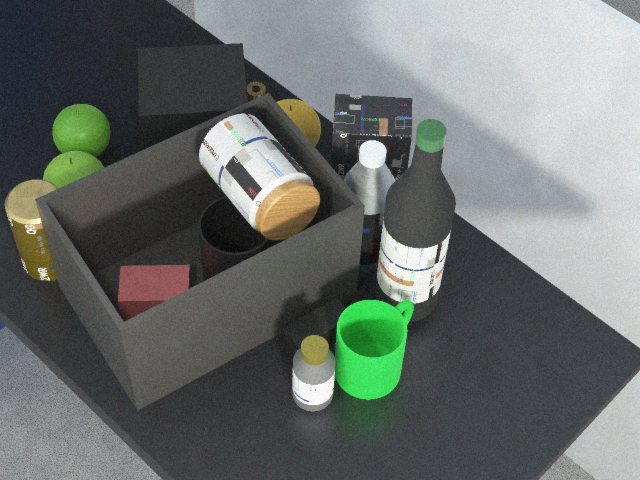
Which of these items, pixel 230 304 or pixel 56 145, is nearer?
pixel 230 304

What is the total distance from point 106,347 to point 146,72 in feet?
1.280

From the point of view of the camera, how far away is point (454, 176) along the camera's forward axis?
2.011 m

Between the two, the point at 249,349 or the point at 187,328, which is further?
the point at 249,349

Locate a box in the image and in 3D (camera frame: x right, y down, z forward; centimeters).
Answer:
[187,87], at (-16.9, -19.5, 148.5)

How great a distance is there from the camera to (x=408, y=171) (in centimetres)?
122.5

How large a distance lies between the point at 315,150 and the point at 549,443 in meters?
0.421

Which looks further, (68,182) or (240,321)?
(68,182)

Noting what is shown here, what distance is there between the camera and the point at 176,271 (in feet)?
4.485

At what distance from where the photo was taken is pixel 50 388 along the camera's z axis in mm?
2362

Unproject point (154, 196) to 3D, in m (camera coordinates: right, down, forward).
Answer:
(-0.196, -0.051, 1.376)

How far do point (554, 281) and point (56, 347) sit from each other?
94.5cm

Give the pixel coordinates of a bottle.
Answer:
(417, 227)

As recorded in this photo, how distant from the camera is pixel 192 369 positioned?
4.318 ft

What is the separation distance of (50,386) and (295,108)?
1117 mm

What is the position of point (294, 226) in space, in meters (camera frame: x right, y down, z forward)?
(-0.028, -0.015, 1.293)

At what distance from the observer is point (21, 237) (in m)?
1.340

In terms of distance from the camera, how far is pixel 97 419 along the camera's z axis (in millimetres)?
2324

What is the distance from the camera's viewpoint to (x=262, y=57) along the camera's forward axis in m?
2.240
